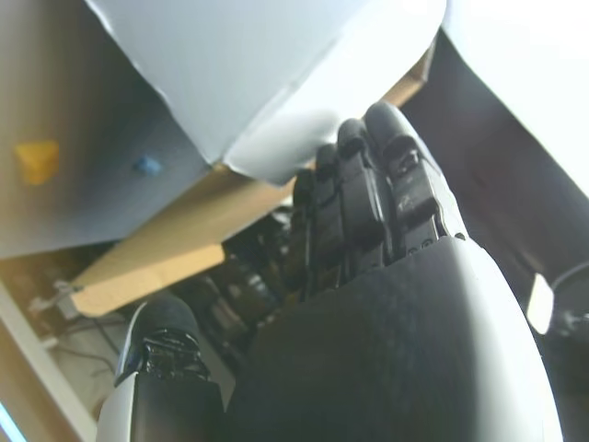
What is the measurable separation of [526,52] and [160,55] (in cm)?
39.0

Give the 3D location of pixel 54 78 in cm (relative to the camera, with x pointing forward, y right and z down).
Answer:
(22.6, -19.9, -12.0)

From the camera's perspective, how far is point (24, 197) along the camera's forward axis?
0.989 ft

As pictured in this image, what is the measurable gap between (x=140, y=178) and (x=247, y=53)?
0.345 meters

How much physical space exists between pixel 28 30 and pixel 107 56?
5.5 cm

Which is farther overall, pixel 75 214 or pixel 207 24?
pixel 75 214

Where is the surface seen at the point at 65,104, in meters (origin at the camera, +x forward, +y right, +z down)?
(0.250, -0.209, -0.110)

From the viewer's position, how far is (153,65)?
0.473 ft

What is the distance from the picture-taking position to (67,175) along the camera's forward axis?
0.317 meters

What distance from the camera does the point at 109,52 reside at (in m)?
0.237

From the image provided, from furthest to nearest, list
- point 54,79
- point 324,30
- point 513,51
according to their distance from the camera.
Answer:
1. point 513,51
2. point 54,79
3. point 324,30

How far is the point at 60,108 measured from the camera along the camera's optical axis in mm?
249

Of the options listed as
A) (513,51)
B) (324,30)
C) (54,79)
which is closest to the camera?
(324,30)

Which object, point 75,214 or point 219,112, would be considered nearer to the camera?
point 219,112

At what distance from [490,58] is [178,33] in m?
0.393

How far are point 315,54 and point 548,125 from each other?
41.0cm

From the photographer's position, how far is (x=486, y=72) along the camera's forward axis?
0.396 m

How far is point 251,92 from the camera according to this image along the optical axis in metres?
0.131

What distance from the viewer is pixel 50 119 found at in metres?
0.251

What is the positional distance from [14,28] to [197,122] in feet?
0.529

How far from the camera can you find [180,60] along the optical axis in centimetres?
13.9

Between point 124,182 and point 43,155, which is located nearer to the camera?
point 43,155

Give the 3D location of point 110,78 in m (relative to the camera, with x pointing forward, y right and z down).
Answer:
(0.258, -0.176, -0.135)
